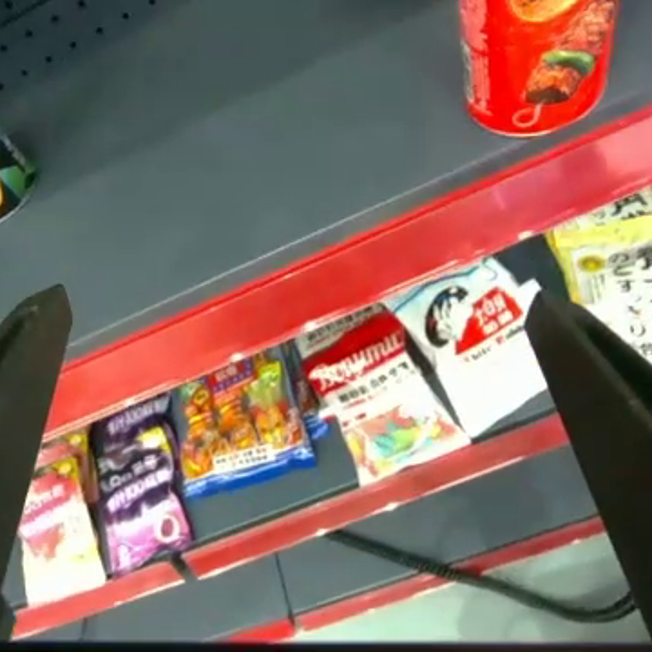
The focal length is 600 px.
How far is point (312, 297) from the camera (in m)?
0.322
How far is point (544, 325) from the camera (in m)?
0.122
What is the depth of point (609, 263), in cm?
65.1
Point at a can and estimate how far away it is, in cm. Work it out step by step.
Position in the image: (535, 42)
Edge pixels: (466, 67), (607, 67)
Apparent size = 607 - 466 = 141 px
Real size ~ 6.1 cm
Distance = focal length * real size / apparent size = 600 * 6.1 / 141 = 26.0 cm
